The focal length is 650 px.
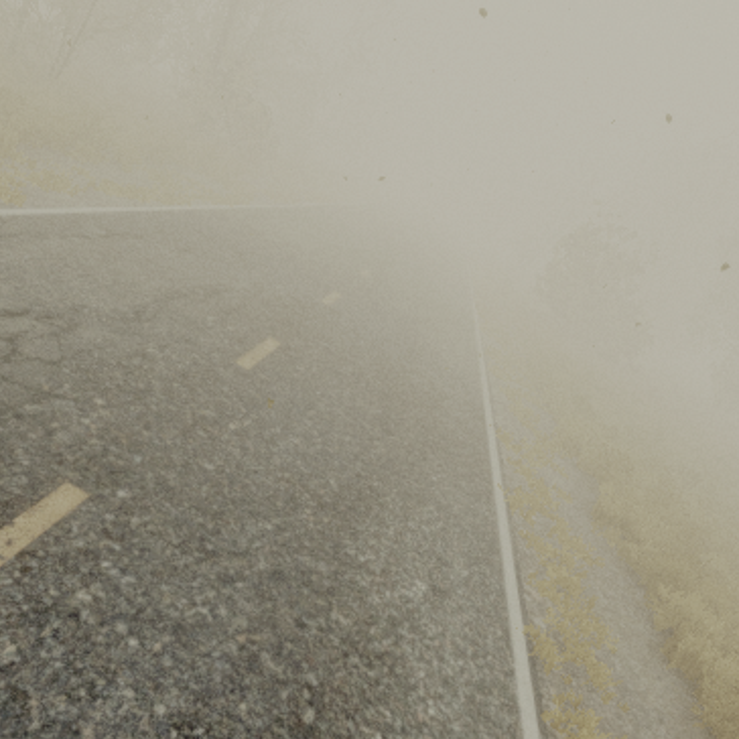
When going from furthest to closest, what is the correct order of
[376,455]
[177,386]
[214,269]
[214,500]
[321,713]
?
[214,269] → [376,455] → [177,386] → [214,500] → [321,713]

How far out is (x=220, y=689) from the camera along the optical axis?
329 cm

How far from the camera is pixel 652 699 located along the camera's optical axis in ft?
20.2

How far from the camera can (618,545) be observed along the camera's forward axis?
975 centimetres

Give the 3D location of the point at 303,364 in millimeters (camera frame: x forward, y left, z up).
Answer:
(8690, 888, 27)

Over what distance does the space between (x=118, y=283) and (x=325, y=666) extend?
5.66 meters

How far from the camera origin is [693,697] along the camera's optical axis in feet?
21.8

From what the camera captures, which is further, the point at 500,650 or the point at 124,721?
the point at 500,650

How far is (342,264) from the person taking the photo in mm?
16980

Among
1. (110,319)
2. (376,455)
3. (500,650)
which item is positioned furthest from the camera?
(376,455)

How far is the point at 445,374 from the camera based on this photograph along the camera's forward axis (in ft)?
41.7

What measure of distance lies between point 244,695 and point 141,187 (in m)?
12.1

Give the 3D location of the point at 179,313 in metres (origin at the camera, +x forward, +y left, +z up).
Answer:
(8.00, 2.32, 0.64)

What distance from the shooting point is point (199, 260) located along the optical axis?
10622 mm

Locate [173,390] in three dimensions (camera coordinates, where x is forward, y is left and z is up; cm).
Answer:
(608, 185, -22)

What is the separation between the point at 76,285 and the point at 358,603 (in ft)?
15.9

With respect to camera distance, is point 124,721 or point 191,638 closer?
point 124,721

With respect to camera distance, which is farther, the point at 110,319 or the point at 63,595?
the point at 110,319

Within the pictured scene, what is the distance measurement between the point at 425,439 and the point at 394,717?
5107mm

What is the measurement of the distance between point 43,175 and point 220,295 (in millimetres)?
3754

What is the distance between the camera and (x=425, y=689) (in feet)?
13.9

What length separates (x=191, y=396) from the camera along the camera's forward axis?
20.2 feet
